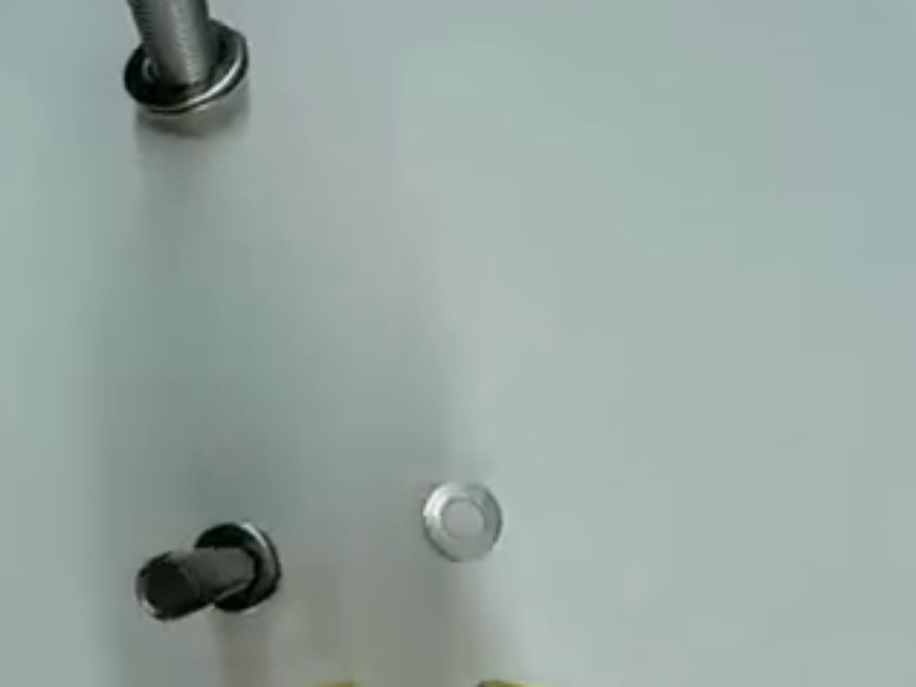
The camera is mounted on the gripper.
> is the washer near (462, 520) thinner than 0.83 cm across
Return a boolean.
false
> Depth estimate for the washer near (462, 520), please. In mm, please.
Around 145 mm.
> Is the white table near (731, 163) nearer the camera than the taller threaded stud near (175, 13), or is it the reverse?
the taller threaded stud
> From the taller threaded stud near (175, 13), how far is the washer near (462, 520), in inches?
5.7 in or so.
